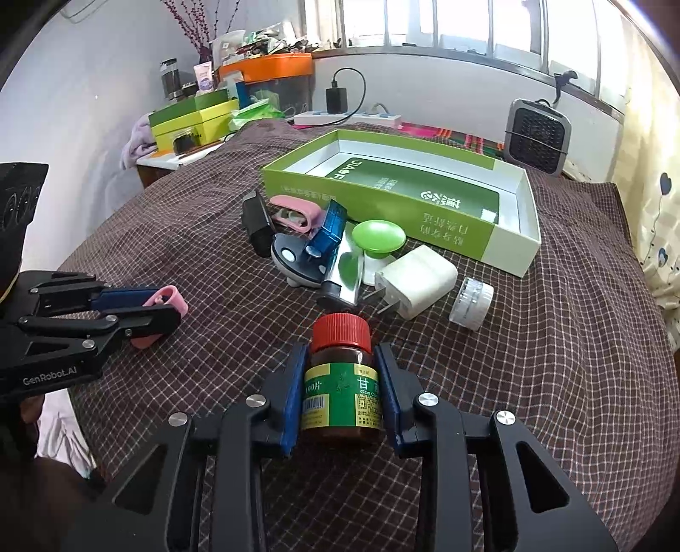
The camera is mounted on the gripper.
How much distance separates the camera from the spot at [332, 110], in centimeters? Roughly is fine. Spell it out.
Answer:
fifty-two centimetres
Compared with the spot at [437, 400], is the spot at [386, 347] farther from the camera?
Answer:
yes
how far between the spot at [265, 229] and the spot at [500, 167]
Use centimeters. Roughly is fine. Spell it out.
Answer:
twenty-five centimetres
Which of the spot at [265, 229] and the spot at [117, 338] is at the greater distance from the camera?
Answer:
the spot at [265, 229]
